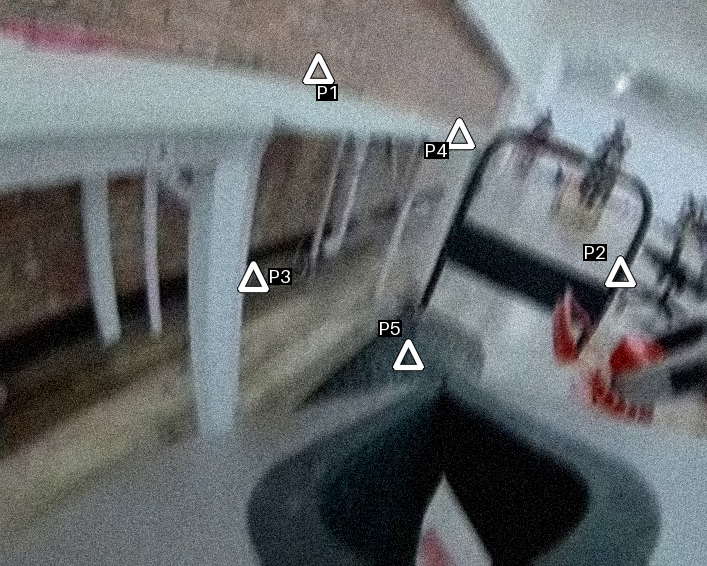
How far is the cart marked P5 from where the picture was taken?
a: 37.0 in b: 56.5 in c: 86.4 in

a: 37.0 in

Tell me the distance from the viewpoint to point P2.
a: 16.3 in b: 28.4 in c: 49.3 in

b: 28.4 in

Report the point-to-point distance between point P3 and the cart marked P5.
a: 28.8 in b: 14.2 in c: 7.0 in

a: 28.8 in

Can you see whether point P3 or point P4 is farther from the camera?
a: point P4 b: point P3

b: point P3

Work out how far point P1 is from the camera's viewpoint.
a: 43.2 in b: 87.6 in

a: 43.2 in

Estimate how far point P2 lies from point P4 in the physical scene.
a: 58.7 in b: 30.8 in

b: 30.8 in

